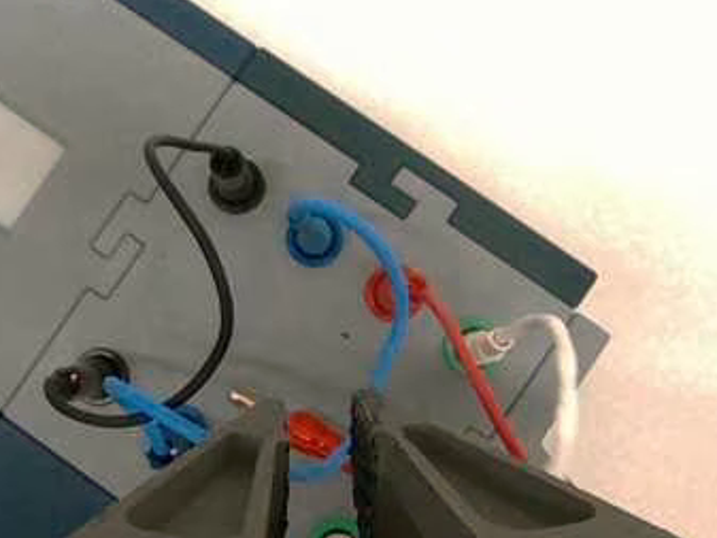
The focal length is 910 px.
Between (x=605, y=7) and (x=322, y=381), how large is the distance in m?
0.182

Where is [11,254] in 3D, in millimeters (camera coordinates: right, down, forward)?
(-88, -4, 222)

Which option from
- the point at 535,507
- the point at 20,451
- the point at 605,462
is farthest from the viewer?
the point at 605,462

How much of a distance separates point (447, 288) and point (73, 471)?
10.4cm

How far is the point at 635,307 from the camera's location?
32.0cm

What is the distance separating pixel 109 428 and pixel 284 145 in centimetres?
8.3

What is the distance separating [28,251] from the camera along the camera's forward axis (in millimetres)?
222

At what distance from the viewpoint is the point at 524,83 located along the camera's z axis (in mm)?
319

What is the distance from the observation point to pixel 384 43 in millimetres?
314

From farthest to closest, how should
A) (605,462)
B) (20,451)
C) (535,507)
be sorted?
(605,462) > (20,451) > (535,507)

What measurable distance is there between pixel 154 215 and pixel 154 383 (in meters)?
0.042

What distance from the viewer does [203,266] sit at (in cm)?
22.4

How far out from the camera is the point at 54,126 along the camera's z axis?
0.737 feet

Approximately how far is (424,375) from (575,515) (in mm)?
132

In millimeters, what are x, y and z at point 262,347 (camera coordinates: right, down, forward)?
(-24, 20, 224)

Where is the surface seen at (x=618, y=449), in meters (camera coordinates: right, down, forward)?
(0.086, 0.061, 0.316)

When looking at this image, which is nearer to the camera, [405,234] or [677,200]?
[405,234]

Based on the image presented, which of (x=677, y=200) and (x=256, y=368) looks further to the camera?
(x=677, y=200)

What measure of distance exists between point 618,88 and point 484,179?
0.189ft

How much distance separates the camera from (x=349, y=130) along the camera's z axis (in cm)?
22.9

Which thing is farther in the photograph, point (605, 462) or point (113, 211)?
point (605, 462)

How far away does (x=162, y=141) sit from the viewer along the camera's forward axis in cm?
22.4

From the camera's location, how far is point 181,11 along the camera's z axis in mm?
228
